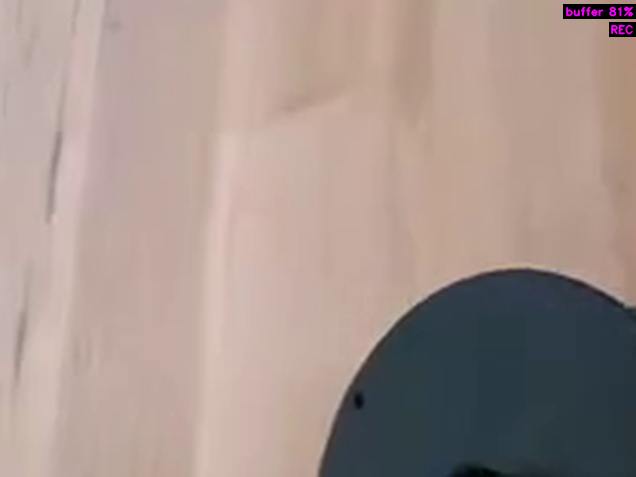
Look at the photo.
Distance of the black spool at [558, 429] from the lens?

9.1 centimetres

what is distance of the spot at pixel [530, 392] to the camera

9.5 centimetres

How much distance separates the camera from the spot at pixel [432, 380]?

10.6 centimetres

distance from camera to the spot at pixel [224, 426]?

18.6 centimetres

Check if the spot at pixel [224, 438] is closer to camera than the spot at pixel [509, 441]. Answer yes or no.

No

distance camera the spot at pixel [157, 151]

22.4 centimetres

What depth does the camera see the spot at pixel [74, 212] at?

23.6 centimetres

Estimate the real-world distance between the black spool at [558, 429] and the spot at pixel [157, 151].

14.8 centimetres

